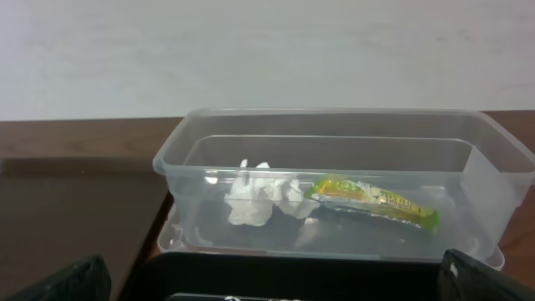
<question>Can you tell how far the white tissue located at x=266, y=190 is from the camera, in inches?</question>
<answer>around 11 inches</answer>
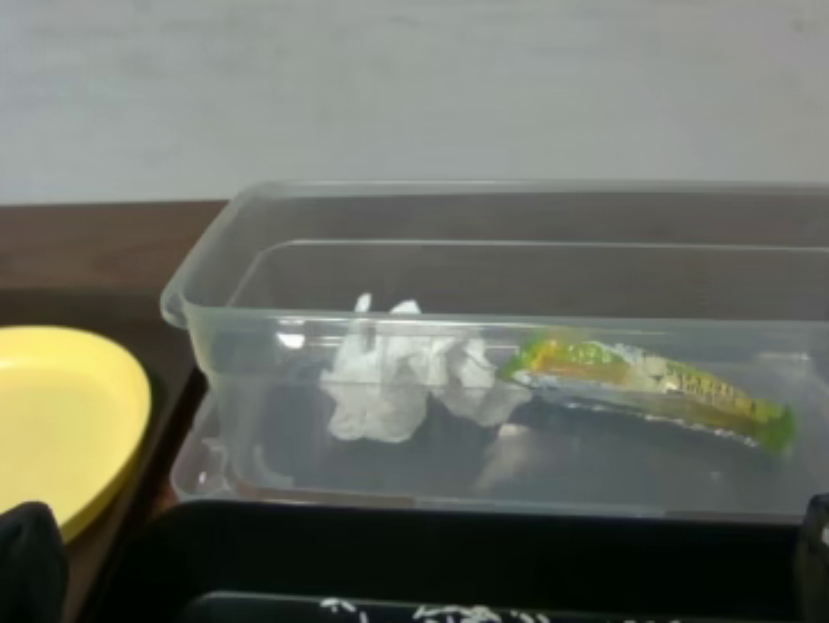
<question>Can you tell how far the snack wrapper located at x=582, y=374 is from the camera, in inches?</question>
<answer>around 11 inches</answer>
